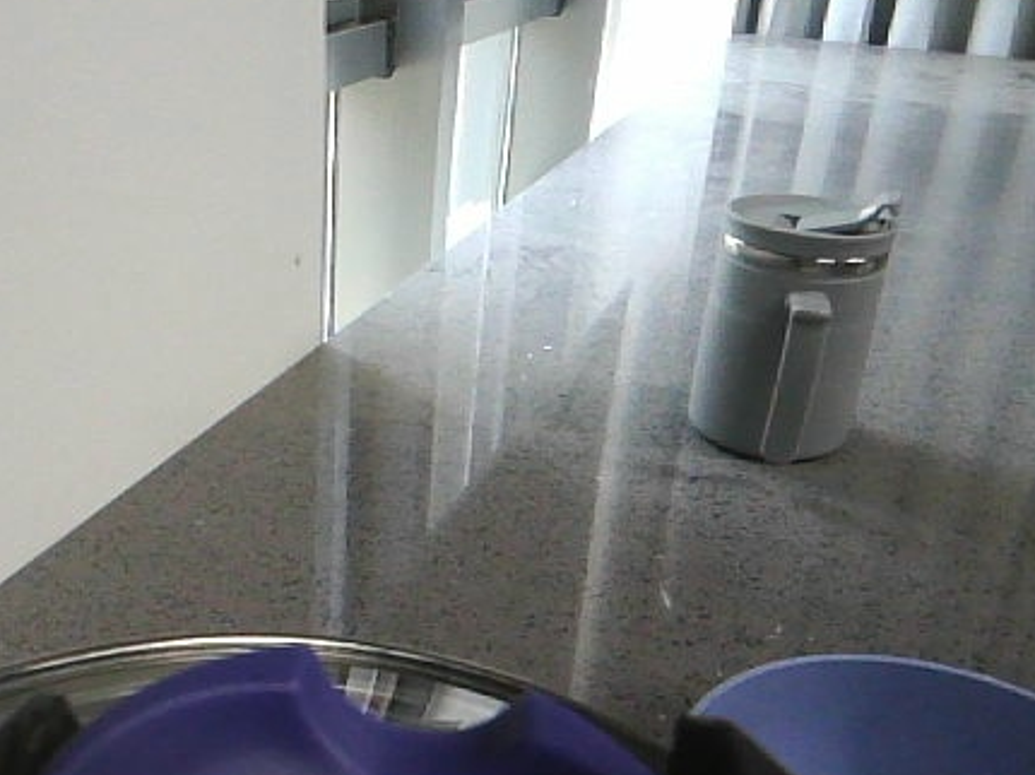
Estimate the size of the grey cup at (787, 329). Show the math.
Physical size ≈ 14.2 cm
Edge pixels: (760, 459), (816, 198)
Size in pixels = √((816 - 760)² + (459 - 198)²) = 267 px
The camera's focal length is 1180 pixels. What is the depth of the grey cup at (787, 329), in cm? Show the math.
Distance from the camera = focal length · physical size / size in pixels = 1180 · 14.2 / 267 = 62.8 cm
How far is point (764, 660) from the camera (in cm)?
47.5
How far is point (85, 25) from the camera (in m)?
0.456
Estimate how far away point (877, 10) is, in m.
2.103
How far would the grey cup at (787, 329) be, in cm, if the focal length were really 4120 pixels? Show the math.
Distance from the camera = focal length · physical size / size in pixels = 4120 · 14.2 / 267 = 219.1 cm
